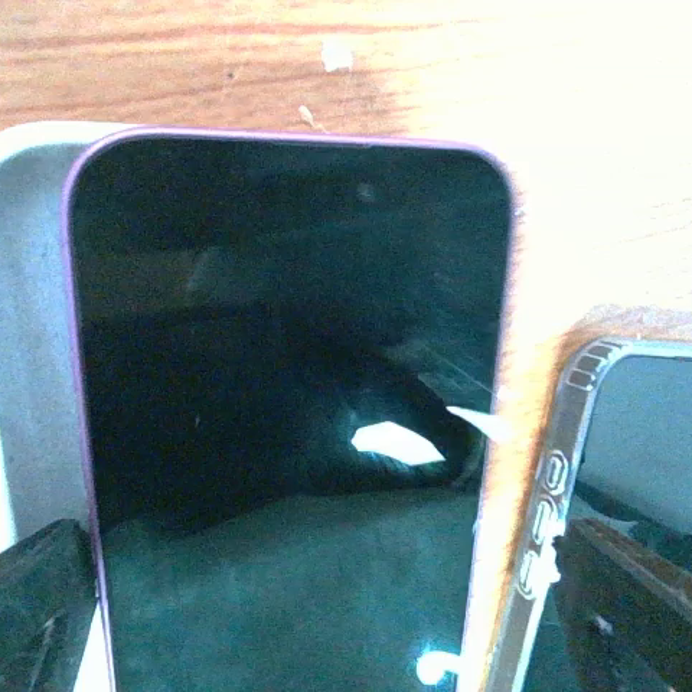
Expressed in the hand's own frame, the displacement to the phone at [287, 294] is 6 mm to the left, 42 mm up and 13 mm forward.
